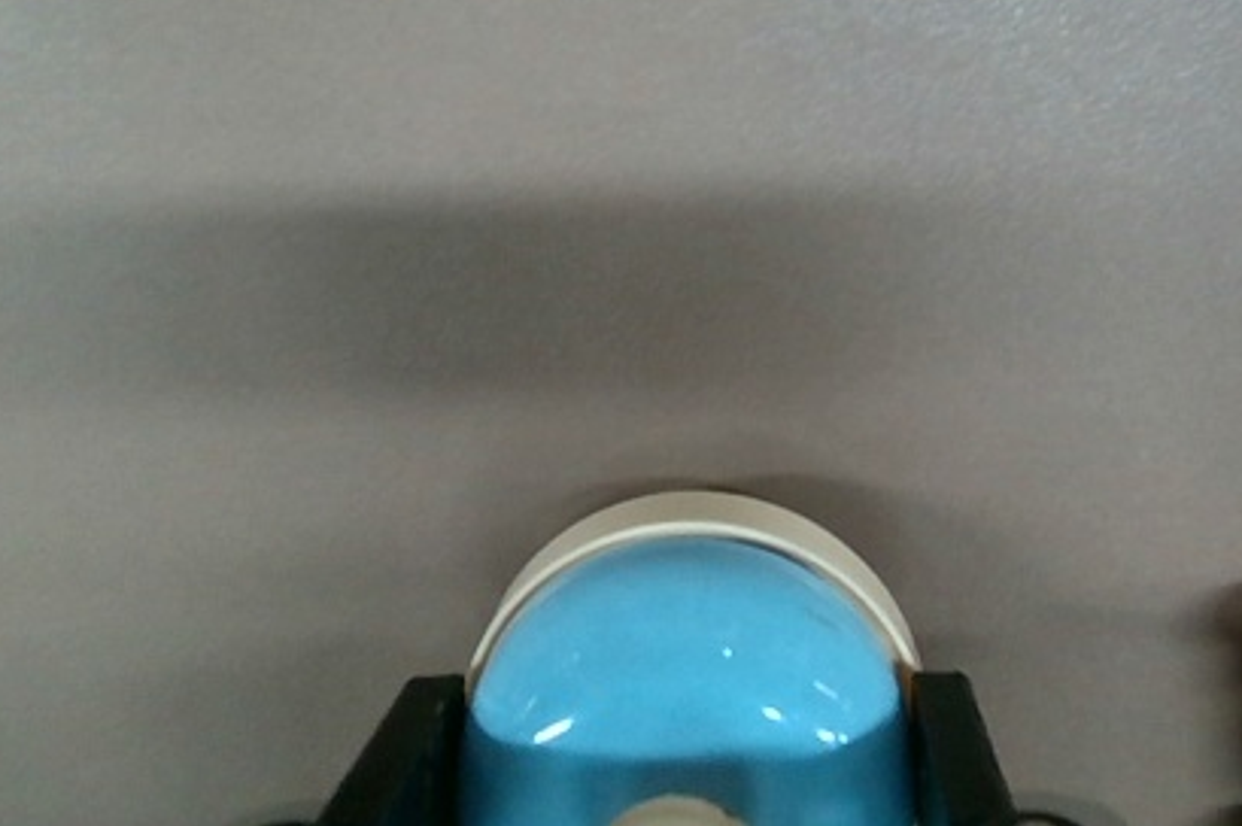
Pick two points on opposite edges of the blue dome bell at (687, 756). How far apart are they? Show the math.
True size: about 5.3 cm
Edge pixels: (462, 748), (911, 765)
Size in the image = sqrt((911 - 462)^2 + (765 - 748)^2) = 449 px
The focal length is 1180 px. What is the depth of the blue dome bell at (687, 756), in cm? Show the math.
Distance from the camera = focal length * true size / size in the image = 1180 * 5.3 / 449 = 13.9 cm
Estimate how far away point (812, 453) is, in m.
0.17
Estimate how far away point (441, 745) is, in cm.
14.2
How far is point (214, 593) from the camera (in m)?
0.18
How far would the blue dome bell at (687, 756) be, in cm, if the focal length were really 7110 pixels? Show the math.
Distance from the camera = focal length * true size / size in the image = 7110 * 5.3 / 449 = 83.9 cm
